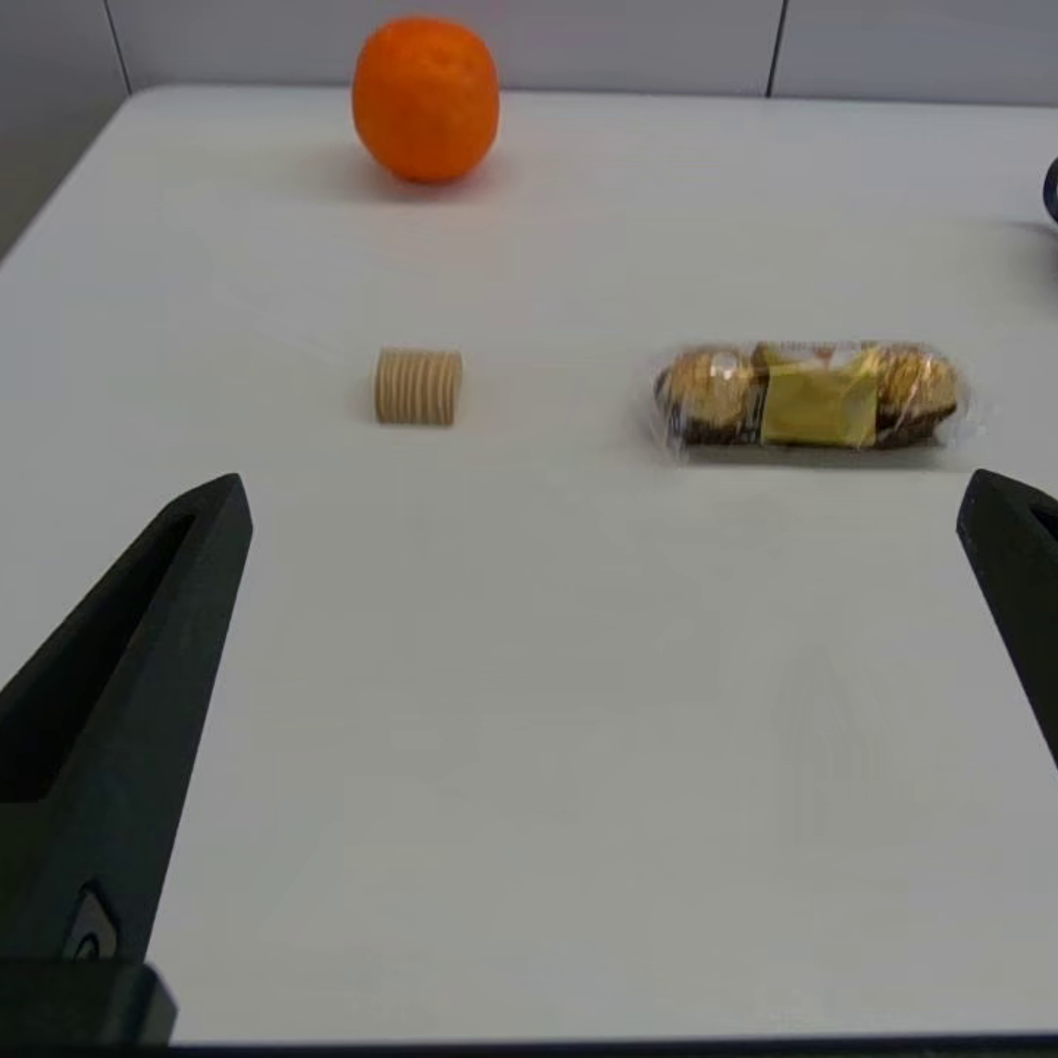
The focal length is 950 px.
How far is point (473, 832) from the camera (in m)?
0.25
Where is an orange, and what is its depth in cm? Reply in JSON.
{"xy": [425, 99], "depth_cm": 45.0}
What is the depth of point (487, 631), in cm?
29.7
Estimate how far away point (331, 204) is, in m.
0.48
